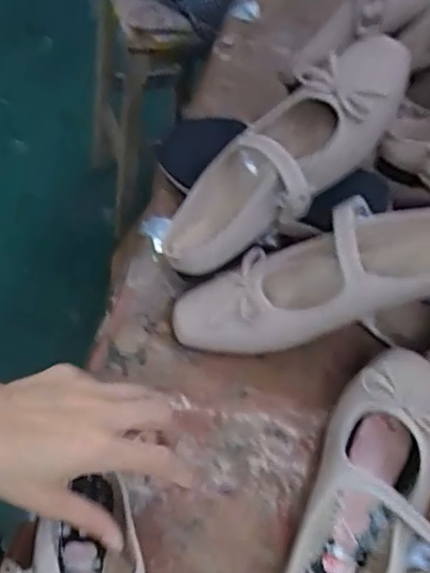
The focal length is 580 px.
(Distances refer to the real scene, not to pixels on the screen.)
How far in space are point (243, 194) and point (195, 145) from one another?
14.0 centimetres

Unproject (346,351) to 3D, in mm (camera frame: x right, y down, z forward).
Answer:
(108, 58, 504)

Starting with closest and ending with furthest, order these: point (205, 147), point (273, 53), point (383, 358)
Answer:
point (383, 358)
point (205, 147)
point (273, 53)

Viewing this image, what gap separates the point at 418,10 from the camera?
1.835 ft

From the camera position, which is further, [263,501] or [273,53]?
[273,53]

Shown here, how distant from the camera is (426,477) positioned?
0.412 m

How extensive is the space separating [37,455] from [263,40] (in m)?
0.672

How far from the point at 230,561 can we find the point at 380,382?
0.543 feet

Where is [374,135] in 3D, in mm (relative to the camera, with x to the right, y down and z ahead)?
(118, -109, 500)

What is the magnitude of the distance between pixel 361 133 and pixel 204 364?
21.0 cm

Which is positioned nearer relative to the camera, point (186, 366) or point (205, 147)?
point (186, 366)

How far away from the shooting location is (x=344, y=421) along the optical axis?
40.6cm

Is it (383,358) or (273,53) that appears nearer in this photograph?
(383,358)

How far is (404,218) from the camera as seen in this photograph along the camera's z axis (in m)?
0.474

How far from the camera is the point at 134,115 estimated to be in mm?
1454

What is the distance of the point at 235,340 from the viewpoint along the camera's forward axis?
0.456m

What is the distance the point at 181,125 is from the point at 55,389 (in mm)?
372

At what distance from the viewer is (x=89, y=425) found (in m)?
0.317

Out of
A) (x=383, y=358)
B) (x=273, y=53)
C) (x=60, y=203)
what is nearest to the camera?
(x=383, y=358)

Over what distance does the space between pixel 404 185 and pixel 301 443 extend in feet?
0.809

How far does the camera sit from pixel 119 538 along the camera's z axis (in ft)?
1.065

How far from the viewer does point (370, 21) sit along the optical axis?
22.32 inches

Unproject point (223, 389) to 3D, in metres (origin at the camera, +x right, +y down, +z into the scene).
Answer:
(0.006, 0.085, 0.467)
